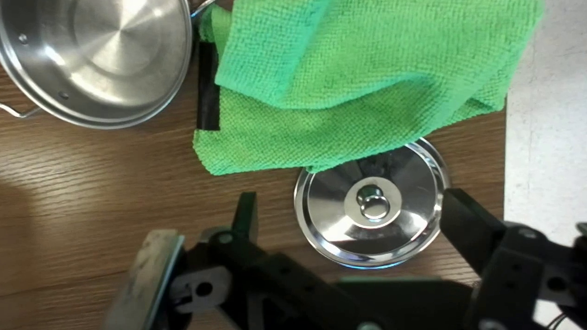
How far away from the viewer does the lid sit in millimetres? Roughly is fine. Tell me briefly. 227 mm or so.
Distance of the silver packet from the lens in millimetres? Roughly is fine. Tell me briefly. I don't see any silver packet in this image.
What is the depth value of the point at x=110, y=184 in millimetres? Roughly is fine. Tell me briefly. Roughly 229 mm.
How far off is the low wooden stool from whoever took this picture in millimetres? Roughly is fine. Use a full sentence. I can't find the low wooden stool in this picture.
